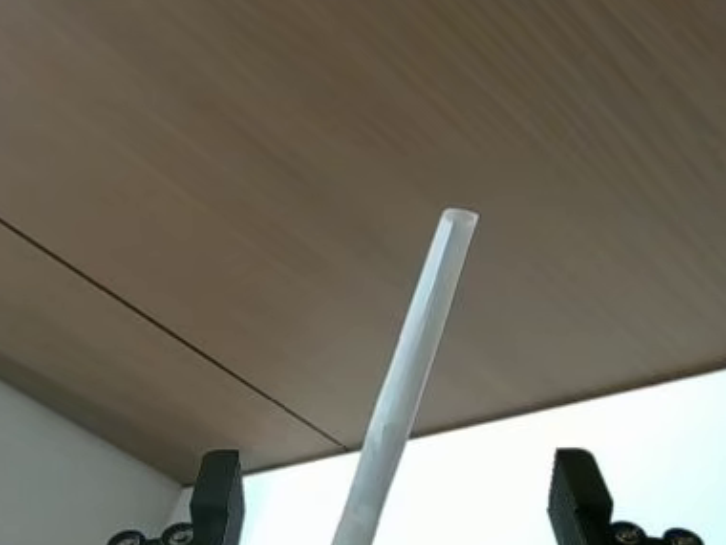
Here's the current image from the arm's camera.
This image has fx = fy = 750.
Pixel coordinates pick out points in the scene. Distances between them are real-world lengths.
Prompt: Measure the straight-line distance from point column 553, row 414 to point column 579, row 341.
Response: 3.2 inches

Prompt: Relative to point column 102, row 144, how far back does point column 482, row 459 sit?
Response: 3.7 inches

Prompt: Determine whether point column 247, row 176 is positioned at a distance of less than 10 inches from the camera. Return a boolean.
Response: false

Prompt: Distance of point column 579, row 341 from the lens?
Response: 18.1 inches

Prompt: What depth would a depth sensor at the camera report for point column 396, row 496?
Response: 23.8 inches

